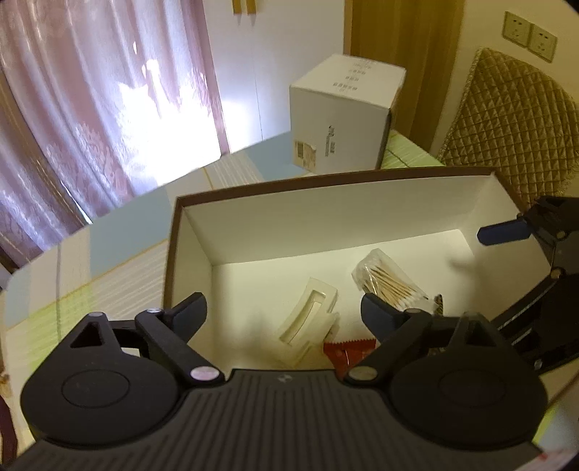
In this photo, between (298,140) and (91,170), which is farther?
(91,170)

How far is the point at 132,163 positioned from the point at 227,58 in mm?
700

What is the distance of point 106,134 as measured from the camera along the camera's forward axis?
0.986 metres

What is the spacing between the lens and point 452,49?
568mm

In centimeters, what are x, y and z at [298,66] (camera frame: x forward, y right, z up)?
(56.0, 3.1, 39.2)

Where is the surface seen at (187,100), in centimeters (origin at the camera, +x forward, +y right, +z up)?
(110.1, -45.5, 61.3)

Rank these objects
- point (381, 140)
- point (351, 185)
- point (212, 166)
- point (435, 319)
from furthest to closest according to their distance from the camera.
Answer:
point (212, 166) → point (381, 140) → point (351, 185) → point (435, 319)

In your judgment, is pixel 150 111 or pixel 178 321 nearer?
pixel 178 321

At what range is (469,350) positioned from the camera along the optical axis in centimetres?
5.8

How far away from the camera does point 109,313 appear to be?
279 millimetres

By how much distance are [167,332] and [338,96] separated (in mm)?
310

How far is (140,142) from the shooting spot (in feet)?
3.661

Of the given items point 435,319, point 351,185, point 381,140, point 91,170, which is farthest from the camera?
point 91,170

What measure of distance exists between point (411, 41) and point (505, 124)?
369mm

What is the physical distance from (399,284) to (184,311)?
0.750ft

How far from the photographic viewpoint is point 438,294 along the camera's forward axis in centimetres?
26.2

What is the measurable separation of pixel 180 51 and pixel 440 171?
1153mm

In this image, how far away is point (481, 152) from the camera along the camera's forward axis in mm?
646

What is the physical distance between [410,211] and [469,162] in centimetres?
64.5

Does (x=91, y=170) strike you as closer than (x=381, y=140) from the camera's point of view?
No

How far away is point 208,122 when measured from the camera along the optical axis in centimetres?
124.6

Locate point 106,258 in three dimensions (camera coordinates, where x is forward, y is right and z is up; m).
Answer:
(0.329, -0.258, -0.039)

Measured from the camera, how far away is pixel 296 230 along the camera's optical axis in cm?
28.4
